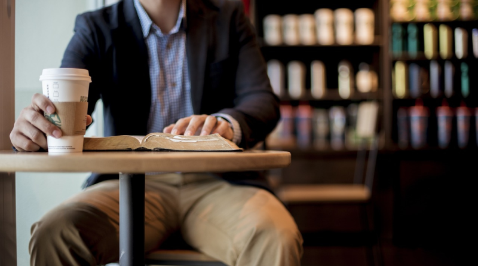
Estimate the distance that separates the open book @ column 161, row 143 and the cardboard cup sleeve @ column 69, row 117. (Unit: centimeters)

17.4 centimeters

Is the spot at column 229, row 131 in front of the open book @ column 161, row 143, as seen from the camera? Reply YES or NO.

NO

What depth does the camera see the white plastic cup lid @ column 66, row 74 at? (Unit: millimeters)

1137 millimeters

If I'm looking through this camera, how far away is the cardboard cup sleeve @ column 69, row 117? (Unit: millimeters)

1138 millimeters

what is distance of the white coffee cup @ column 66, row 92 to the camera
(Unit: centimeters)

113.4 centimeters

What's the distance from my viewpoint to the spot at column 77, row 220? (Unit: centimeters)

134.6 centimeters

